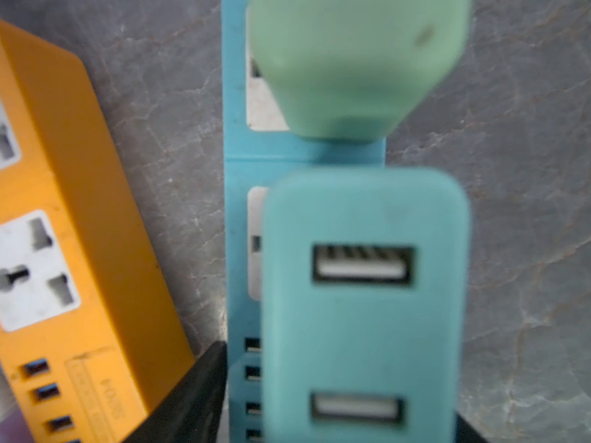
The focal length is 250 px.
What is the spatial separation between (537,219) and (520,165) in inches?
0.86

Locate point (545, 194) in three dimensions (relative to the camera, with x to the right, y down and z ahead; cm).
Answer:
(9.9, -1.0, 9.5)

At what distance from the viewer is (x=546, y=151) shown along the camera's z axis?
93 mm

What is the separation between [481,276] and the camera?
0.334 feet

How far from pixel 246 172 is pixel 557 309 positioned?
13.4 centimetres

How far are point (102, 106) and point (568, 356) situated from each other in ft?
0.732

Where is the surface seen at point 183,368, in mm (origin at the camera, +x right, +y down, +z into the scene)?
(-49, 60, 113)

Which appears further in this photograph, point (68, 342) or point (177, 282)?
point (177, 282)

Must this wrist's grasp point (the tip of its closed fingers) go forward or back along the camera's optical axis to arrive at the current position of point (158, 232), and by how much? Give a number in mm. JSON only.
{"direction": "forward", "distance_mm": 20}

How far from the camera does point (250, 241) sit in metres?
0.079

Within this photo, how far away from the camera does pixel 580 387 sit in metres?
0.103

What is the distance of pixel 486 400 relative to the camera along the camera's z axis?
0.108 m

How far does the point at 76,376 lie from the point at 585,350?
0.652 ft

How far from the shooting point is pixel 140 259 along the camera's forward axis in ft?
0.355

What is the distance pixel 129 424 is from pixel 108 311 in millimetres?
40

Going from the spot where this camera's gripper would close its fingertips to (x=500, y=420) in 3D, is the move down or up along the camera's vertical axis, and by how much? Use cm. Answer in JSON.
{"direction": "down", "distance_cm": 3.4}

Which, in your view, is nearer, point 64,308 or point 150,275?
point 64,308

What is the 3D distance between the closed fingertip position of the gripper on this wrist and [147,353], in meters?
0.058

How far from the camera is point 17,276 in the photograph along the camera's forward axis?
0.306 ft

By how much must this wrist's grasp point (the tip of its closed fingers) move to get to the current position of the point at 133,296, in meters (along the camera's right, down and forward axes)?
(-0.065, -0.020, 0.004)

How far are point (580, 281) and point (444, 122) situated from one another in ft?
0.269

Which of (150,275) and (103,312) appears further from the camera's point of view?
(150,275)

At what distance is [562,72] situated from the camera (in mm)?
89

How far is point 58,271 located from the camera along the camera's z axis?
0.291ft

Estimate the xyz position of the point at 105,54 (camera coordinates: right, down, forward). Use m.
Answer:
(-0.082, -0.067, 0.108)
